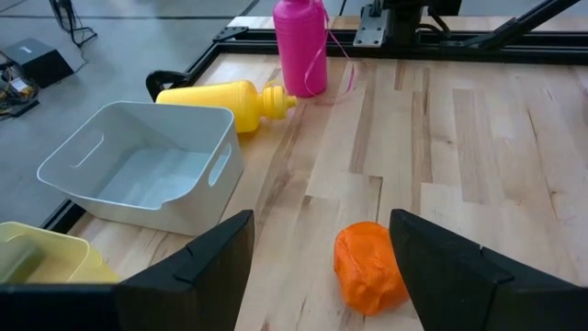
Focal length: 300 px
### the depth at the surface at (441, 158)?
0.369 m

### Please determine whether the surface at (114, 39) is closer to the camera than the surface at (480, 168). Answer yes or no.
no

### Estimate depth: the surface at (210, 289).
0.066 m

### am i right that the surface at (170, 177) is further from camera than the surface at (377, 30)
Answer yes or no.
no

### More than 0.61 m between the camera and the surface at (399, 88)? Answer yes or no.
no

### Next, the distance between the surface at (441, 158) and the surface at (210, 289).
0.366 m

